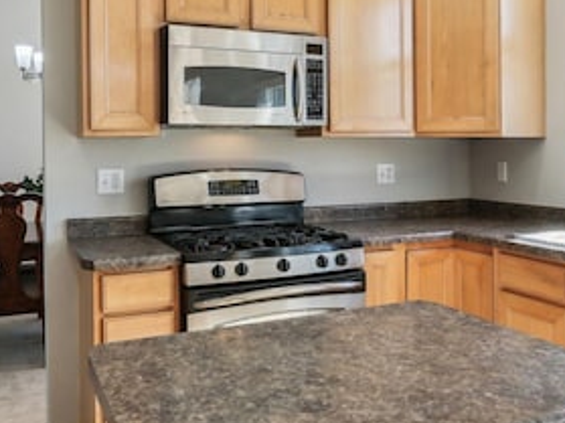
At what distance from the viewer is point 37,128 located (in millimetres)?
5674

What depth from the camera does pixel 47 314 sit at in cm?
293

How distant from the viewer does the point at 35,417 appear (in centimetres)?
332

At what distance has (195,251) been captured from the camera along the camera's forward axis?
8.33ft

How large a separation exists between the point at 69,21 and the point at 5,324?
291 centimetres

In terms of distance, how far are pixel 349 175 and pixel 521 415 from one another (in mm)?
2597

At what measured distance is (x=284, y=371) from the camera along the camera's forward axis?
1134 mm

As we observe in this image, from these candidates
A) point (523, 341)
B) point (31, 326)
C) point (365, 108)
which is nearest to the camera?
point (523, 341)

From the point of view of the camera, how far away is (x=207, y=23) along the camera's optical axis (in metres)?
2.76

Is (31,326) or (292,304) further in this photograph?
(31,326)

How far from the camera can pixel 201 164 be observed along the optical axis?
314 cm

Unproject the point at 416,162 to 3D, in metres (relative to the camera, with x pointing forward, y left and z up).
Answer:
(3.63, -0.77, 0.28)

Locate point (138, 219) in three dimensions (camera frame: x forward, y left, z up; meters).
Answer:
(3.04, 0.65, -0.03)

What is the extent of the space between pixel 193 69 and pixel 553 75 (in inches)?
70.8

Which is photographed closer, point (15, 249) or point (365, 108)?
point (365, 108)

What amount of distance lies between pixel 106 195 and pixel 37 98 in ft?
10.3

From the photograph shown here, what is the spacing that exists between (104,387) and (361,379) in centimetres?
42

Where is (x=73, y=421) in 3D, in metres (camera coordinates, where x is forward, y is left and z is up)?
(3.02, 0.90, -0.91)

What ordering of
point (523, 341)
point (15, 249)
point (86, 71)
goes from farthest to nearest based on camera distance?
1. point (15, 249)
2. point (86, 71)
3. point (523, 341)

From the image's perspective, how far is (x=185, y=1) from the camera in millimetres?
2721

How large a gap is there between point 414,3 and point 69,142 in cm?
176

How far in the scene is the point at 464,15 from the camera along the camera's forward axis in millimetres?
3084
